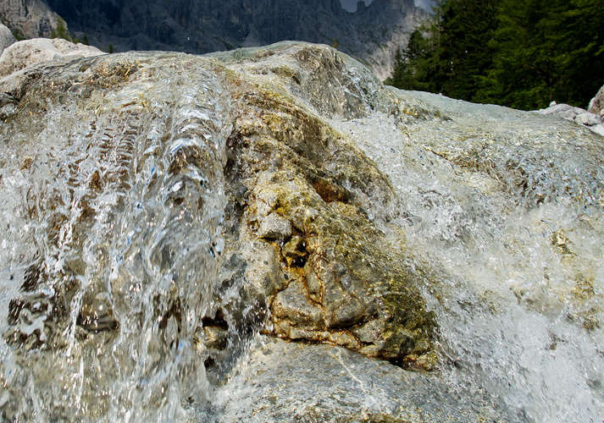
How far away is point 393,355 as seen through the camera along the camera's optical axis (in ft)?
10.8

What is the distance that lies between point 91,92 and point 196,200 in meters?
2.11

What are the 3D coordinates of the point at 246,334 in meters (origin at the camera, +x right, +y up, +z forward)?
(-0.38, -0.75, 3.27)

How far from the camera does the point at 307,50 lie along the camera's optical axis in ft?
19.8

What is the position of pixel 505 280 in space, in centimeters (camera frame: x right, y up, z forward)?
(141, -47, 416)

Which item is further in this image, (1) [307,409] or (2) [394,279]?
(2) [394,279]

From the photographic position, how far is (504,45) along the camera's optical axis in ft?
64.3

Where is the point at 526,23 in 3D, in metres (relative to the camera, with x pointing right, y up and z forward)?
(7.64, 6.77, 19.36)

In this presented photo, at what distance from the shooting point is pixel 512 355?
141 inches

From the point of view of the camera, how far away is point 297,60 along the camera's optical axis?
18.7 ft

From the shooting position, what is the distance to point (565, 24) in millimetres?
16311

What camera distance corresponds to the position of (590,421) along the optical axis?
3.33 m

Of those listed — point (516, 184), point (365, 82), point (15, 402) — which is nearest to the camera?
point (15, 402)

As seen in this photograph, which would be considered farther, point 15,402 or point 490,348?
point 490,348

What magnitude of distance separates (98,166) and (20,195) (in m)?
0.66

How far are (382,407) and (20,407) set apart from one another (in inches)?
78.3

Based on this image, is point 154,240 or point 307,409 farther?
point 154,240

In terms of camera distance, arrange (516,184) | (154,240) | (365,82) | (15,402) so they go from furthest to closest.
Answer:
(365,82) > (516,184) > (154,240) > (15,402)

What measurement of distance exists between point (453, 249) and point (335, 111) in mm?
2079

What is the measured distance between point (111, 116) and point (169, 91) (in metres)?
0.61

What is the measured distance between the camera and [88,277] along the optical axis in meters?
3.22

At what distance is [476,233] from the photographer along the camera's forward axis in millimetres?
4515

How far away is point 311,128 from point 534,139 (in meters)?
2.37
